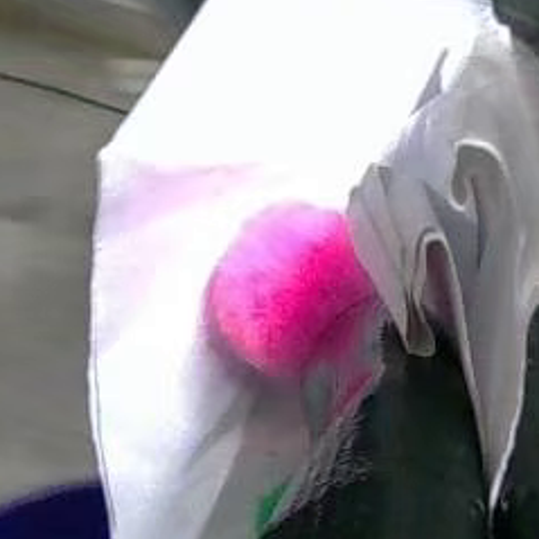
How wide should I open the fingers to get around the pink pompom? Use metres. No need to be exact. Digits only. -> 0.02
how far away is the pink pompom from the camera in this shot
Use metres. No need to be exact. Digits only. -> 0.11
